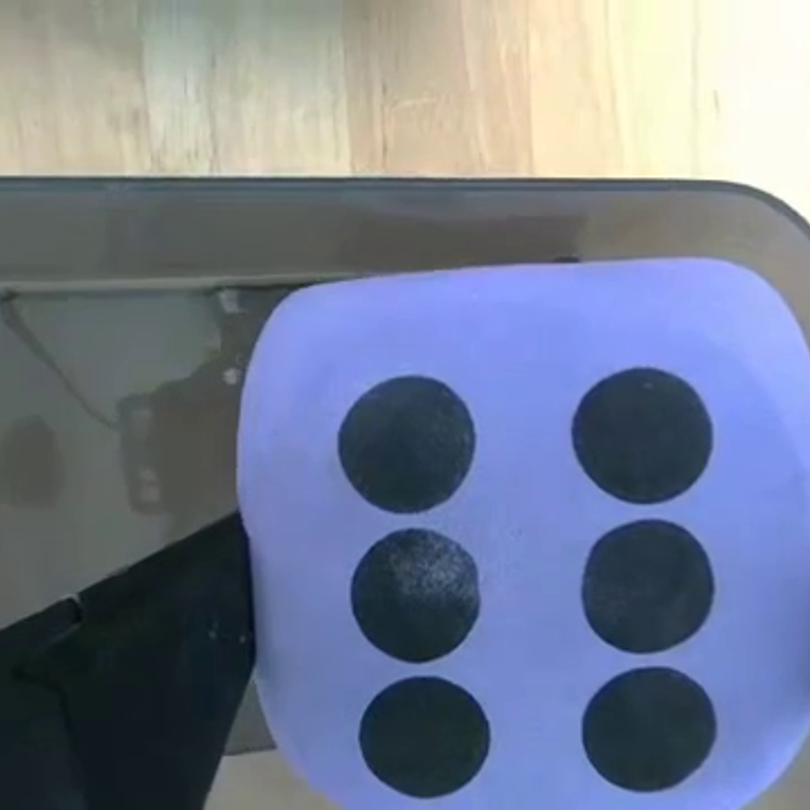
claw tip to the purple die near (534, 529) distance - 1 inch
